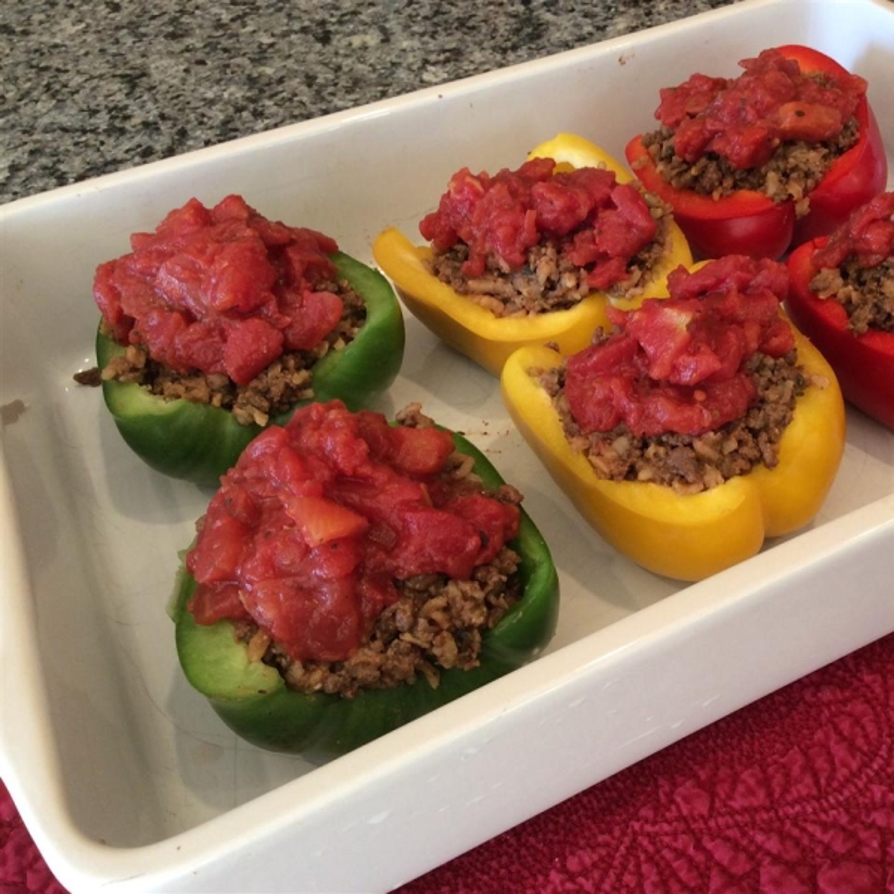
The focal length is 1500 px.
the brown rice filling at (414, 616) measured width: 2.8 inches
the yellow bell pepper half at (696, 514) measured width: 3.0 inches
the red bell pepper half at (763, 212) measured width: 2.7 inches
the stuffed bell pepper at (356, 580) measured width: 3.5 inches
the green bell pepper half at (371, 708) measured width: 3.4 inches
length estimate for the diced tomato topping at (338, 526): 3.2 inches
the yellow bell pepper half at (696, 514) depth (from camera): 15.1 inches
